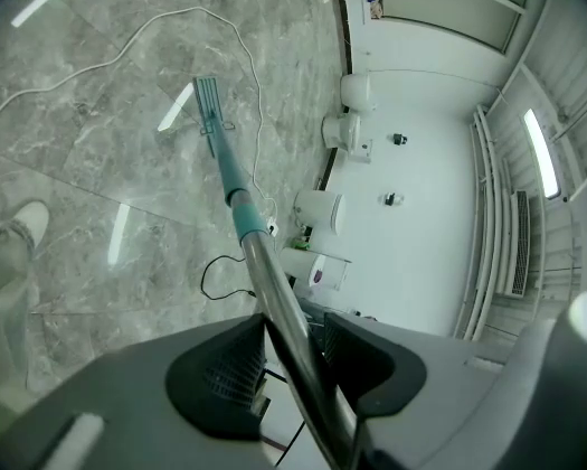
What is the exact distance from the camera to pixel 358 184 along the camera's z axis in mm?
2413

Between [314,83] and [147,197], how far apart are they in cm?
177.9

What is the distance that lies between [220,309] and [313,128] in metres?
1.922

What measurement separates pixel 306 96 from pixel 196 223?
146.7cm

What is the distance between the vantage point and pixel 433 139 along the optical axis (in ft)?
6.998

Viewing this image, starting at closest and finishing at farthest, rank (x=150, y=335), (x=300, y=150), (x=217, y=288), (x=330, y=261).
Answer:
(x=150, y=335), (x=217, y=288), (x=300, y=150), (x=330, y=261)

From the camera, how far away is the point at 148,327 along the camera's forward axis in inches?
21.70

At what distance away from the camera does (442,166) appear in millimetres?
2046

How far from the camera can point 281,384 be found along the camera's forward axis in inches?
82.08

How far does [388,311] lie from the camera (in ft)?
6.541

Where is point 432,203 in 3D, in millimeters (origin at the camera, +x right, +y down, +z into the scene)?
(2019, -468, 2035)

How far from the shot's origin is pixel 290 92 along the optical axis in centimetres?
104.8

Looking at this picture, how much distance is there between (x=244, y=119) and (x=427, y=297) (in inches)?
108.86

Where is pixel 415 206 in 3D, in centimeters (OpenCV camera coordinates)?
(175.2, -41.3, 210.6)

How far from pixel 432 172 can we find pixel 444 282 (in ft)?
5.380

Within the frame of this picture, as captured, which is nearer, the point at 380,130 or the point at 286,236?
the point at 286,236

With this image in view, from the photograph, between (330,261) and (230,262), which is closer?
(230,262)

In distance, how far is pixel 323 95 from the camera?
5.369 feet

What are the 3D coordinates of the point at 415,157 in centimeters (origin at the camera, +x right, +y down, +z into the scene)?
(193.1, -123.9, 220.1)

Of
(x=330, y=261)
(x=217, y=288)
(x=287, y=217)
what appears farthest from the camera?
(x=330, y=261)

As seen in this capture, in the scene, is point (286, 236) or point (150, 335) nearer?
point (150, 335)

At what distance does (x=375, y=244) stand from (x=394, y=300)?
0.813m

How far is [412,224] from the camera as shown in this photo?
6.847 ft
